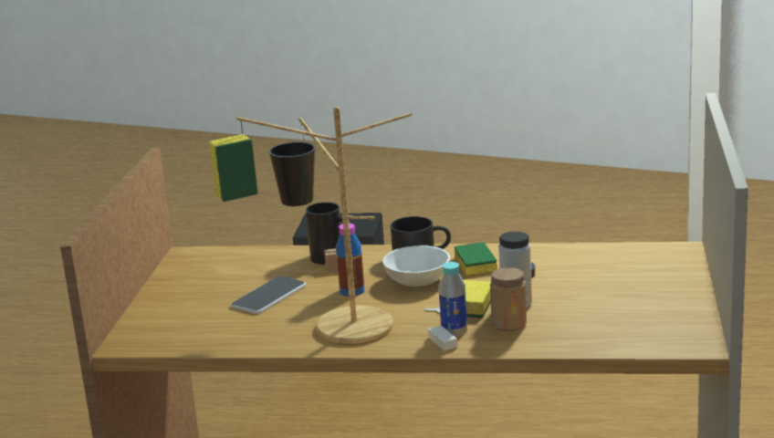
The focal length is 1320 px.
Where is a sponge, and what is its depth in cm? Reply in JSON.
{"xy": [233, 167], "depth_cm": 225.0}
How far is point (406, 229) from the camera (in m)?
2.822
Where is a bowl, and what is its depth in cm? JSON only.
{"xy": [415, 265], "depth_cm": 273.2}
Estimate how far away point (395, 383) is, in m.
4.157
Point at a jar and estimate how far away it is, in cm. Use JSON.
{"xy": [507, 299], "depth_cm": 242.2}
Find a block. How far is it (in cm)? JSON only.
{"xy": [443, 338], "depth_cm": 240.1}
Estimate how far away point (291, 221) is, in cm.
552.9
